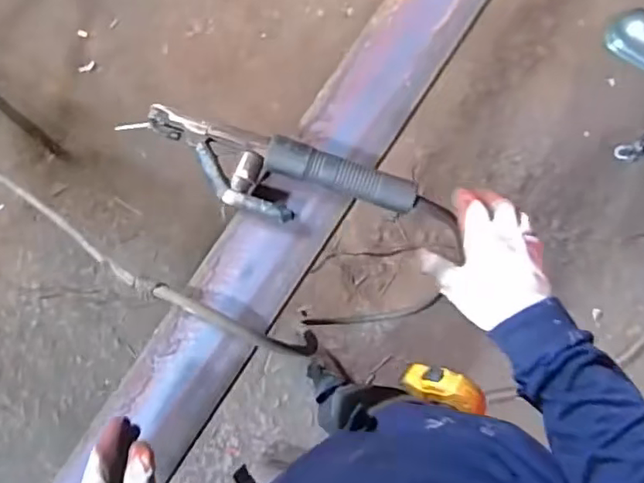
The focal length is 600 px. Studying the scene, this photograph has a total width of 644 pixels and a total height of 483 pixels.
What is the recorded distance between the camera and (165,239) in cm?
143.8

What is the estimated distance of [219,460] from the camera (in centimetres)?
132.9

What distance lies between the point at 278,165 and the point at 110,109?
1.023 metres

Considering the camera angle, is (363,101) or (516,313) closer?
(516,313)

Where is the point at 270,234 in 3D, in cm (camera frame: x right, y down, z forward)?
(-5.9, -0.7, 67.5)

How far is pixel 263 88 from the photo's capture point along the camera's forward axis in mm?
1614

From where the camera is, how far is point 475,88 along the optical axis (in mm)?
1609

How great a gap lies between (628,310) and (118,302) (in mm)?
1217

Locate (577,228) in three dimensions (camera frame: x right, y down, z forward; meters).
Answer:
(0.612, -0.028, 1.505)

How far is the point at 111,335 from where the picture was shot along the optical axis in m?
1.374

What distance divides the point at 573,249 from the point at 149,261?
102.9cm

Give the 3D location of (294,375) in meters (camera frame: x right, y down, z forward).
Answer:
(-0.067, 0.313, 1.373)

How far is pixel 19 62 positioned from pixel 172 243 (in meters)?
0.615

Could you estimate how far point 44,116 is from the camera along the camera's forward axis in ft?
4.829

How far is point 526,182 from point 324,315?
1.960ft

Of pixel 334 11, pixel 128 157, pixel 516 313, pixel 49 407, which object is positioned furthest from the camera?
pixel 334 11

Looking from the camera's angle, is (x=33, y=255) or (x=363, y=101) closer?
(x=363, y=101)

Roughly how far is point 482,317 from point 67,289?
115.3 cm

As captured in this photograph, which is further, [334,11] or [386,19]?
[334,11]

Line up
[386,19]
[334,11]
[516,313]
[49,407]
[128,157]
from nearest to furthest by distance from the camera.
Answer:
[516,313], [386,19], [49,407], [128,157], [334,11]

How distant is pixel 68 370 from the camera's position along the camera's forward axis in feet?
4.427

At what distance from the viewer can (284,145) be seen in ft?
2.166

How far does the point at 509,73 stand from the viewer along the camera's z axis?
5.356ft
